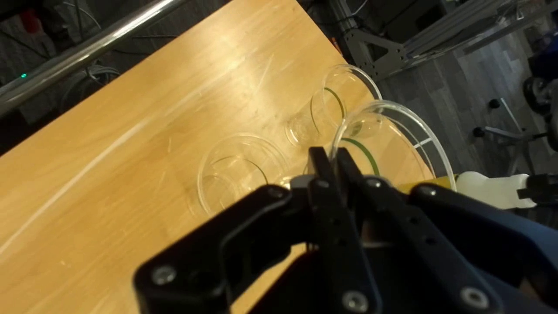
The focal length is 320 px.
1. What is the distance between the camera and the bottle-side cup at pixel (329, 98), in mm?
509 millimeters
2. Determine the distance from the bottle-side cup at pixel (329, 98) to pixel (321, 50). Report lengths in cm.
8.4 centimeters
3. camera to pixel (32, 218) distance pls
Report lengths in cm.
30.0 centimeters
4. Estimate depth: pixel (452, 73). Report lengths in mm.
2535 millimeters
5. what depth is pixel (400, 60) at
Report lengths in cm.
160.9 centimeters
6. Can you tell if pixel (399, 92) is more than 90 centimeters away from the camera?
Yes
